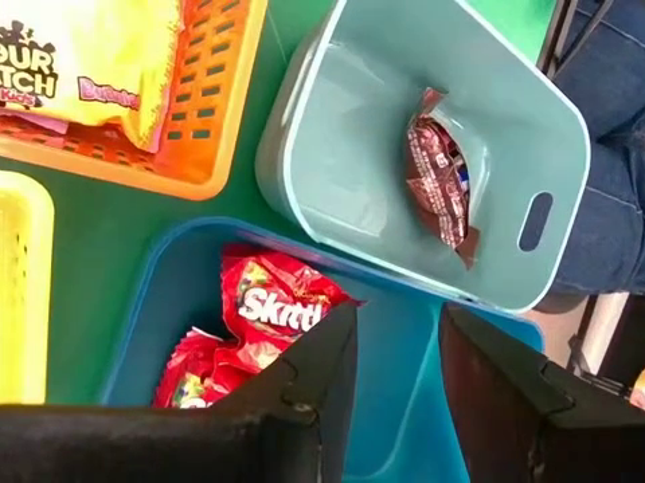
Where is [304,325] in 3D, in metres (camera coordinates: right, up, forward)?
(-0.008, -0.037, 0.191)

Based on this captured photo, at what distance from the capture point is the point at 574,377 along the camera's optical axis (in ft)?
0.21

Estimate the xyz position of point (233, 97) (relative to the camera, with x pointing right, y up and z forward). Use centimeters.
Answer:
(-2.7, 4.3, 13.2)

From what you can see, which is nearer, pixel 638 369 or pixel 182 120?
pixel 182 120

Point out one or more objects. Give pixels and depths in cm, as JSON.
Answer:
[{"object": "blue tray", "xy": [402, 389], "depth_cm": 25.2}]

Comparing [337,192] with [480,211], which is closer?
[337,192]

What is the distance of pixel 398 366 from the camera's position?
24.9 centimetres

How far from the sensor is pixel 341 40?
19.5 centimetres

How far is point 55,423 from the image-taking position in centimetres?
3.6

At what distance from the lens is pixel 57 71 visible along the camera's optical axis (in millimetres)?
134

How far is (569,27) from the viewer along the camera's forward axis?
0.28m

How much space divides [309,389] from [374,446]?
0.693 feet

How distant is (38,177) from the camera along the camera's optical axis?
0.16 metres

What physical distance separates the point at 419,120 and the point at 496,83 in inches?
1.58

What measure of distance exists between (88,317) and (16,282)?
0.111ft

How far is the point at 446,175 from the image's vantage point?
0.693 feet

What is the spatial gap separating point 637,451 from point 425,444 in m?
0.23

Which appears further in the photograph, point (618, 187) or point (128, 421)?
point (618, 187)
